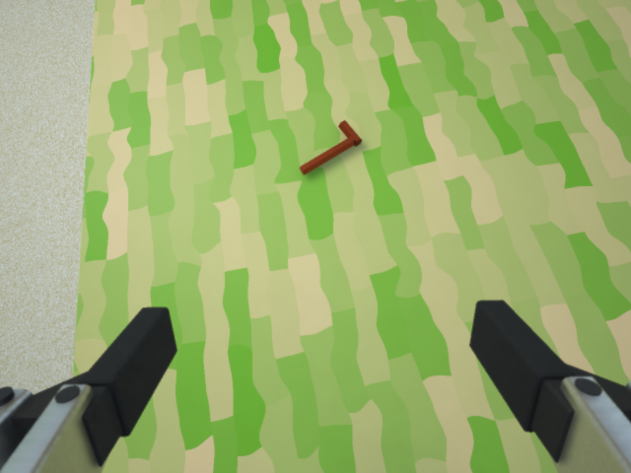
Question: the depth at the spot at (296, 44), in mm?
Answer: 295 mm

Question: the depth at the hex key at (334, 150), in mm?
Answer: 249 mm

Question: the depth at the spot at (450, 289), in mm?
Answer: 218 mm

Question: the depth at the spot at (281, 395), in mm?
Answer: 203 mm

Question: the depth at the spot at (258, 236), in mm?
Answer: 237 mm

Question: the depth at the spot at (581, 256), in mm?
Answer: 221 mm

